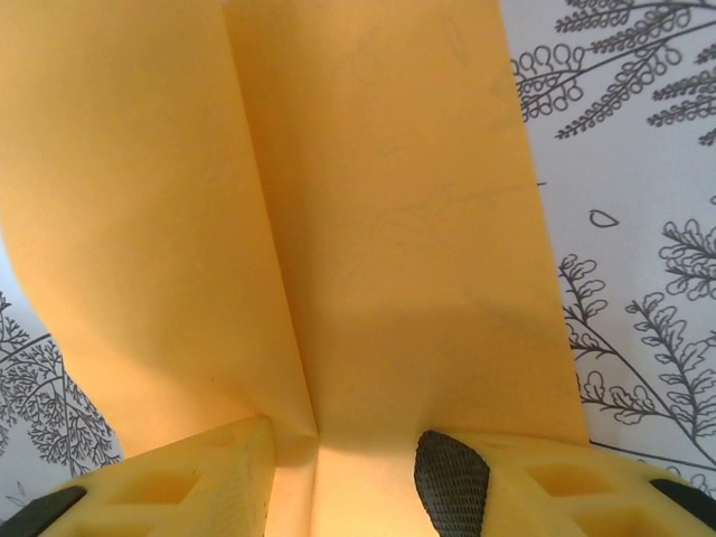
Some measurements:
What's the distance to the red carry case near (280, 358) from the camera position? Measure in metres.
I don't see a red carry case.

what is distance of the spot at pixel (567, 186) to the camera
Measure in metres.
approx. 0.067 meters

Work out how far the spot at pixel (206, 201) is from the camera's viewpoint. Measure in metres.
approx. 0.083 meters

